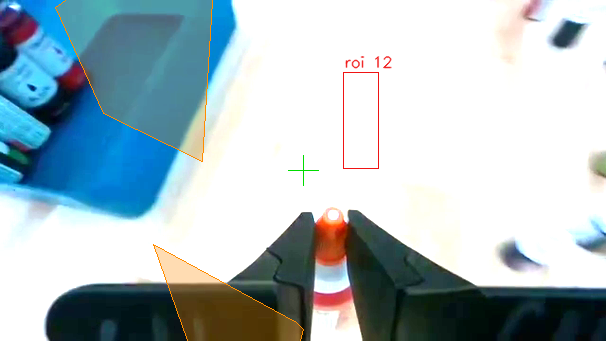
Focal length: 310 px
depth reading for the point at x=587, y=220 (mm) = 183
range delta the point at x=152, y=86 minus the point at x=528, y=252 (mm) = 43
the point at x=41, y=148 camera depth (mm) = 280
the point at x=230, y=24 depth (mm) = 308
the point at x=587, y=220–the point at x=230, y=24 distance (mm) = 329
